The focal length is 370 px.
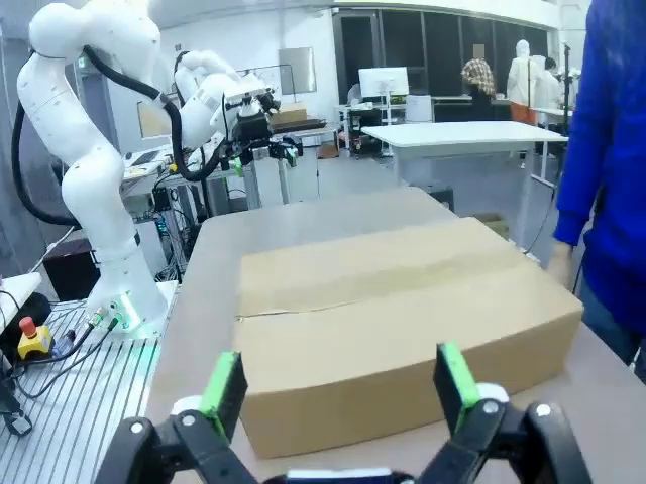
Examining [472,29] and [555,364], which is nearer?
[555,364]

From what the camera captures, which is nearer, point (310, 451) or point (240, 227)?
point (310, 451)

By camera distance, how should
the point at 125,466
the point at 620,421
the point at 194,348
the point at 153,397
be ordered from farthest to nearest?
the point at 194,348 → the point at 153,397 → the point at 620,421 → the point at 125,466

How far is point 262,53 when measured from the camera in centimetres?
411.0

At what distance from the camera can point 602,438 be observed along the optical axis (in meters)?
0.241

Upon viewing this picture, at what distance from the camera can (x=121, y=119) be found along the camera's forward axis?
13.706 feet

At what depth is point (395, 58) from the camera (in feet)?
15.003

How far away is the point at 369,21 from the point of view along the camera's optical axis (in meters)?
4.222

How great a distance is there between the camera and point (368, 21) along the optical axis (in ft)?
13.841

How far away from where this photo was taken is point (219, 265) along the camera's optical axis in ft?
1.835

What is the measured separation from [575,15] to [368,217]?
6.516 metres

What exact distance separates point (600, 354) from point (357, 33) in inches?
194.64

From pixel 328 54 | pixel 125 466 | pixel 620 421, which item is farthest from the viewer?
pixel 328 54

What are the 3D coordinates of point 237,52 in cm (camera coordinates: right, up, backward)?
(-107.9, 245.6, -404.5)

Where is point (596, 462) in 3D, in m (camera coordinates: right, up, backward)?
(0.246, -0.193, -0.223)

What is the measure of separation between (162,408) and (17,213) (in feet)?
10.932

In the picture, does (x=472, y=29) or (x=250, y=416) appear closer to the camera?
(x=250, y=416)

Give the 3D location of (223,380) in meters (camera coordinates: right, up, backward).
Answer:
(-0.034, -0.045, -0.117)

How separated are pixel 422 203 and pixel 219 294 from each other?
0.409 metres

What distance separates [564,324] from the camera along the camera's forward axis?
0.944 feet

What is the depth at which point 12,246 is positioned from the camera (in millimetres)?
2300

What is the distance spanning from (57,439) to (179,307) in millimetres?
322

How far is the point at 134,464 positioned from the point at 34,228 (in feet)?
12.158
